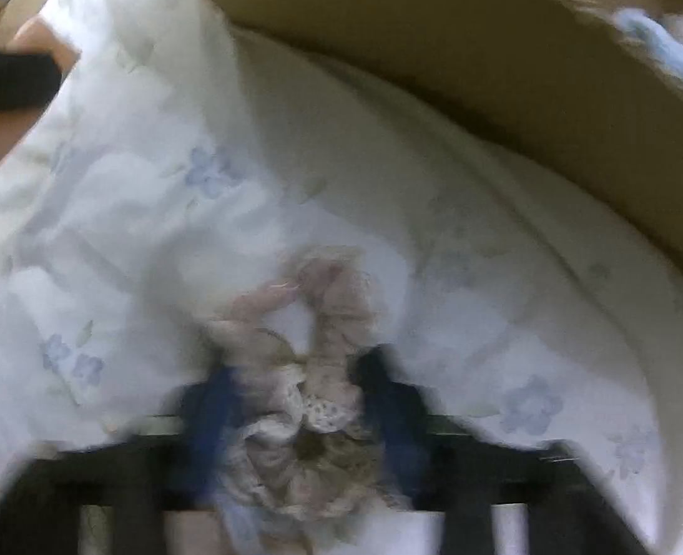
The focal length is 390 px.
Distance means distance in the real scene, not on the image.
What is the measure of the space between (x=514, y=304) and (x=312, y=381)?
0.221 feet

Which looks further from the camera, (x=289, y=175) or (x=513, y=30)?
(x=289, y=175)

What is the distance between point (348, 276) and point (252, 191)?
0.044 metres

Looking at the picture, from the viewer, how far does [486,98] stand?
92mm

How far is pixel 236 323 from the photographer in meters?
0.117

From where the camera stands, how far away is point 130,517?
5.0cm

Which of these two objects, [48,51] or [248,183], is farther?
[248,183]

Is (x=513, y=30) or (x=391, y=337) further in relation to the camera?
(x=391, y=337)

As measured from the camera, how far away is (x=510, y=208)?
11.4 cm

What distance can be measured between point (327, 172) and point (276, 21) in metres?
0.058

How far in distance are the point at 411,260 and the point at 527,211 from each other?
0.134 ft

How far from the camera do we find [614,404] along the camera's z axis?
11.1 cm

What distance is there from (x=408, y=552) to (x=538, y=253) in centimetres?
10.8

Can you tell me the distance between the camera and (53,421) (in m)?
0.112

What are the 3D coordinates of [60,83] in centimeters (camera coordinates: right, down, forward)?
(-8.5, -5.9, 8.3)

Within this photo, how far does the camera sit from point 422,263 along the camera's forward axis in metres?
0.119

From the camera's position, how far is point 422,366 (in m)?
0.116

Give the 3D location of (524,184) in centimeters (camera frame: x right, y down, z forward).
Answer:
(5.9, -2.9, 11.0)

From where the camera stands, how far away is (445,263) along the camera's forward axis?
119 millimetres

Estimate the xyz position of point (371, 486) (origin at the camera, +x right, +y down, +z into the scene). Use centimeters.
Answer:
(1.1, 6.6, 10.8)

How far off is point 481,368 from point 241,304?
0.079 m
